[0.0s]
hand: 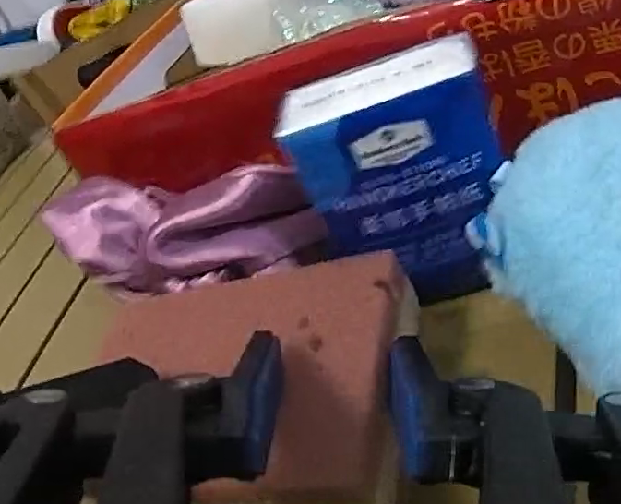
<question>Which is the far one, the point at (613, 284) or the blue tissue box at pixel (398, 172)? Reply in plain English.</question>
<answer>That's the blue tissue box at pixel (398, 172).</answer>
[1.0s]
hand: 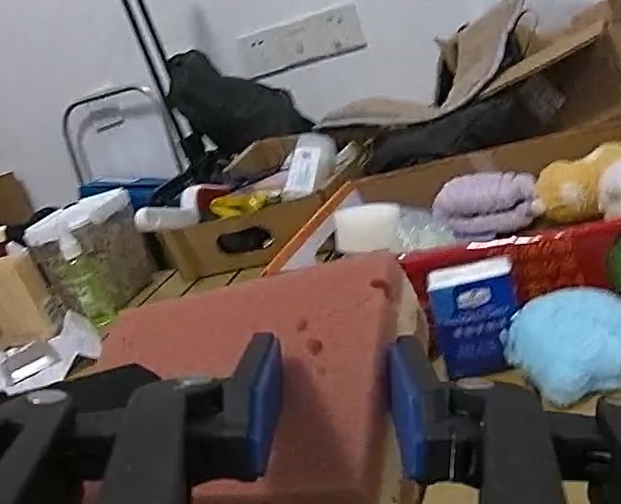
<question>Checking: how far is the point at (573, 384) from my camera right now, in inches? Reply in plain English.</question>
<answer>Around 14.0 inches.</answer>
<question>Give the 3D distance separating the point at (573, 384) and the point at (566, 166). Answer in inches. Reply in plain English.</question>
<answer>It's about 10.8 inches.</answer>
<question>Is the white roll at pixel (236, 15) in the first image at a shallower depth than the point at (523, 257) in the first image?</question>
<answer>no</answer>
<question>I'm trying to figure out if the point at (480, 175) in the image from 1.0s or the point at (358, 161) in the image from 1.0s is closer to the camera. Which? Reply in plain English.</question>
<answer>I'd say the point at (480, 175) in the image from 1.0s.</answer>
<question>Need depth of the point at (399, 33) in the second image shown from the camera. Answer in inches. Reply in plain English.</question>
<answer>Depth: 47.0 inches.</answer>
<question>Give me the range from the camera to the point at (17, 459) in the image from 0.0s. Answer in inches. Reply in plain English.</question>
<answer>Close to 2.9 inches.</answer>
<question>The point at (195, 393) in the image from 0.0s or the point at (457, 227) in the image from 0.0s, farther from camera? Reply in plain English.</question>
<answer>The point at (457, 227) in the image from 0.0s is the more distant one.</answer>
